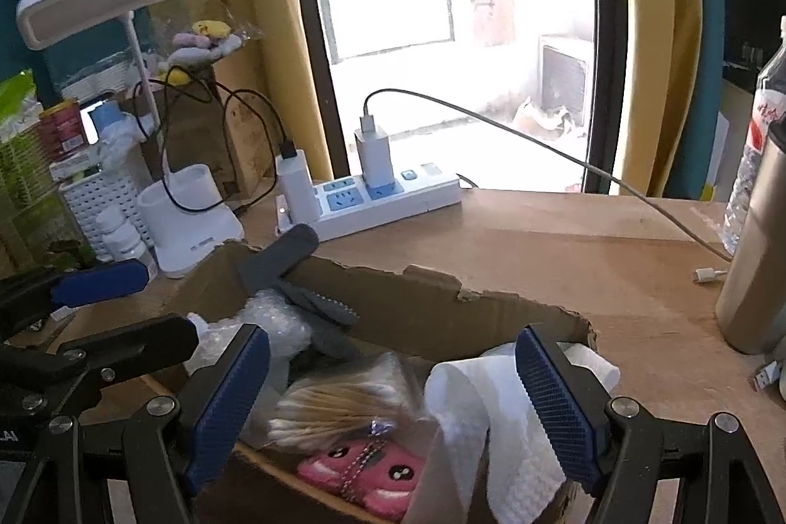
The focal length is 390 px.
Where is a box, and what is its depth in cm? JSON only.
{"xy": [420, 312], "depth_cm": 22.8}
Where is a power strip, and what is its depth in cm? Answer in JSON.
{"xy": [350, 205], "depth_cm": 37.5}
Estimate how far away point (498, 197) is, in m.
0.400
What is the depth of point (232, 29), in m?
0.425
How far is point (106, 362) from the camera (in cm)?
9.3
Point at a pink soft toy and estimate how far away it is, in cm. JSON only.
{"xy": [374, 474], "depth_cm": 15.4}
